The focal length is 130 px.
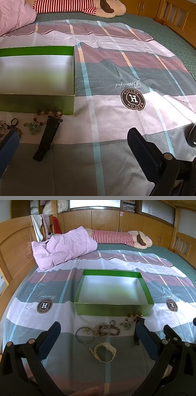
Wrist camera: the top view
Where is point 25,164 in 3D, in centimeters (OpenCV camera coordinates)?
(-14.0, 13.8, 20.7)

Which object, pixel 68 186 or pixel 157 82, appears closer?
pixel 68 186

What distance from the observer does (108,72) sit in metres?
0.434

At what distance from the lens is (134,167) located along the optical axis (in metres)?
0.249

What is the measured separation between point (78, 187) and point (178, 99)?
434mm

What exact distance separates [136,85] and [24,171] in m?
0.384

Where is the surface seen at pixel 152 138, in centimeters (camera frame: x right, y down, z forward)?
(14.3, 10.4, 30.3)

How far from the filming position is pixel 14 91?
1.019 feet

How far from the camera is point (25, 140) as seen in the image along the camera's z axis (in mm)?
238

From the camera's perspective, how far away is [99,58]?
463 mm

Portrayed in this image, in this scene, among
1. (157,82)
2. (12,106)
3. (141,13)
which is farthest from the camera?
(141,13)

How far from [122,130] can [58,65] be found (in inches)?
11.34

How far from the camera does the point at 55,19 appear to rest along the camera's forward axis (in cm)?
72.9

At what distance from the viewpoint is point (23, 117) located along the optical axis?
271 millimetres

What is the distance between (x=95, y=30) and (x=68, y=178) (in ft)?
2.291

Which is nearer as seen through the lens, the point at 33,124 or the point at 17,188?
the point at 17,188

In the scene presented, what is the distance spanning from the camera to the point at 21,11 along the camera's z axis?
537 mm

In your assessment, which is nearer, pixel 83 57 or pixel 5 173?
pixel 5 173

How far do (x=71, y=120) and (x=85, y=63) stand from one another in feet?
0.753

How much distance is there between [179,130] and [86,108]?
0.296 metres

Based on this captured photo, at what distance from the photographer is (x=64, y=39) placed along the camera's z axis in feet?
1.751

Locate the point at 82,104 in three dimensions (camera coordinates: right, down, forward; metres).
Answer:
(-0.040, 0.017, 0.331)

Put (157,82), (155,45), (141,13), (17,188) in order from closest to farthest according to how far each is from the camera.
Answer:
1. (17,188)
2. (157,82)
3. (155,45)
4. (141,13)
